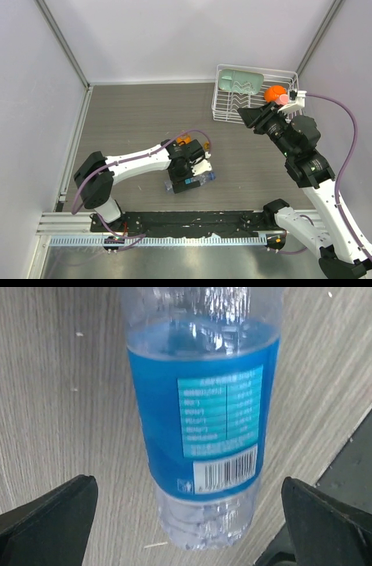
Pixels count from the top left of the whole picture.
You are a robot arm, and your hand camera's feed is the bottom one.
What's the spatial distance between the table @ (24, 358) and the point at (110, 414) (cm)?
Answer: About 5.5cm apart.
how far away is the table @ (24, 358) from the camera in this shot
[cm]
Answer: Approximately 17.8cm.
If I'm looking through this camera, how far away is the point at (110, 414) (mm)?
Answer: Depth: 200mm.
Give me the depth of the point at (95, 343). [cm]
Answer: It's roughly 17.1cm from the lens.
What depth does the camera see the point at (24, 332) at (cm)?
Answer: Roughly 16.9cm.
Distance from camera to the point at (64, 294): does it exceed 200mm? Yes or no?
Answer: no
